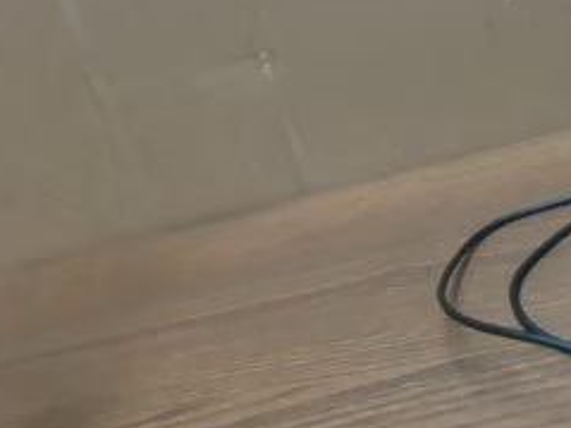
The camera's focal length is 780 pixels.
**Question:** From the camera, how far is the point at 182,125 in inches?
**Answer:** Close to 25.8 inches.

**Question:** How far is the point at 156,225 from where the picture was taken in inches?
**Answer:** About 27.7 inches.

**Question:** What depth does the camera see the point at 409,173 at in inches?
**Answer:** Roughly 24.5 inches from the viewpoint.

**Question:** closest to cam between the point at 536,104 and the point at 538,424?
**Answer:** The point at 538,424 sits closer.

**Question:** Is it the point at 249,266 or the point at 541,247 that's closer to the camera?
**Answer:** I'd say the point at 541,247.

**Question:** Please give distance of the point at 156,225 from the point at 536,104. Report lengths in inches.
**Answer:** Approximately 13.5 inches.

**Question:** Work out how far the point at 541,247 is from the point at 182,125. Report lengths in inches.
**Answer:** It comes to 12.7 inches.

